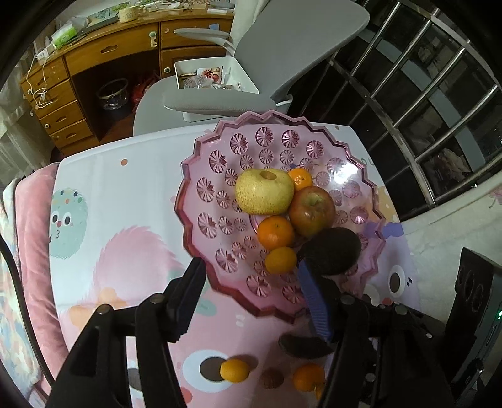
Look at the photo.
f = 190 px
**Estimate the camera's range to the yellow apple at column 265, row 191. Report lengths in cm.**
Roughly 21.0 cm.

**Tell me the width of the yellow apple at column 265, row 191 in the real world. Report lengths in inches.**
Roughly 2.7 in.

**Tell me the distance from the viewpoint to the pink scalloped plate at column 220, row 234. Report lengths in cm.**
Roughly 21.4 cm.

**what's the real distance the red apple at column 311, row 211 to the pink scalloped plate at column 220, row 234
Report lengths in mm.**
Roughly 110 mm.

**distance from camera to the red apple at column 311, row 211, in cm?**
Roughly 22.4 cm.

